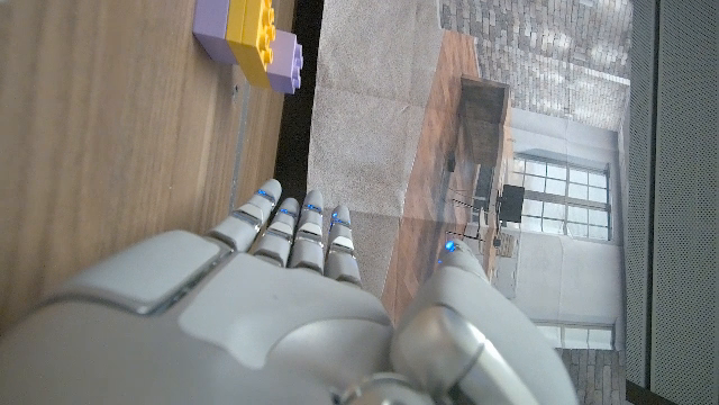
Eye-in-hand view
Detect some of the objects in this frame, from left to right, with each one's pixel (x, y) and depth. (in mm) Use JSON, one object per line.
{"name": "purple toy brick", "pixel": [210, 18], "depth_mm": 152}
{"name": "yellow toy brick", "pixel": [251, 26], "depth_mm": 156}
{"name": "purple toy brick", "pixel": [283, 73], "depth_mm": 192}

